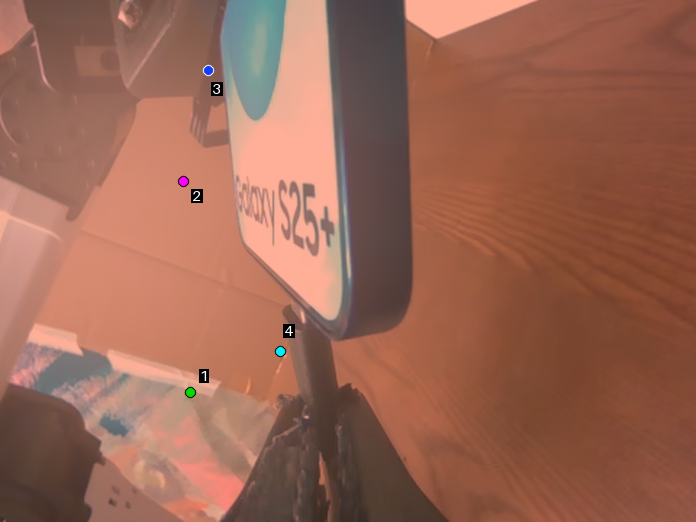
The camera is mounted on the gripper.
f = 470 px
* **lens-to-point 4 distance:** 39.9 in
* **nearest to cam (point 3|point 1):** point 3
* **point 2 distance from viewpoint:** 34.3 in
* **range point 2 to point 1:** 17.5 in
